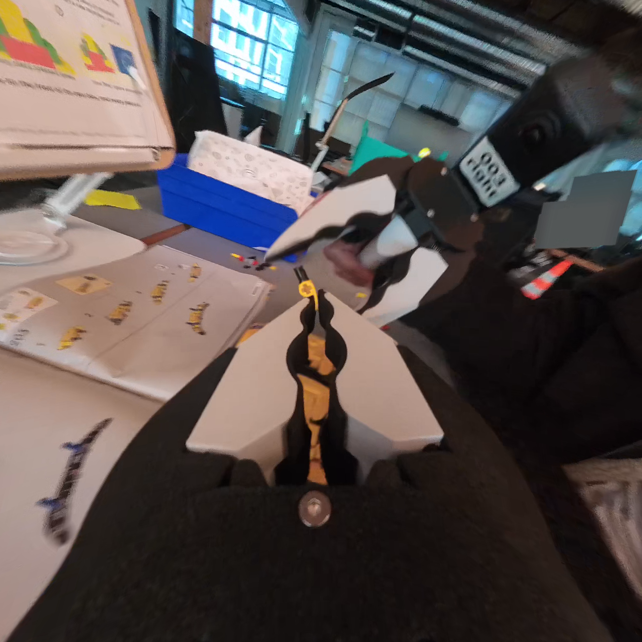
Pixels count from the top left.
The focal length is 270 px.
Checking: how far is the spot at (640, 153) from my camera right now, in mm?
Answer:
About 4637mm from the camera.
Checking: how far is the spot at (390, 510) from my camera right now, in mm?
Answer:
About 50mm from the camera.
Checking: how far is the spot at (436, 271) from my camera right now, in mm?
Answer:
About 181mm from the camera.
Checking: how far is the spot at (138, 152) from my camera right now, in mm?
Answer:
About 305mm from the camera.
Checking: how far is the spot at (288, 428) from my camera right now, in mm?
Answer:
About 69mm from the camera.
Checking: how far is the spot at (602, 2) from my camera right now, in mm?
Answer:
About 3219mm from the camera.
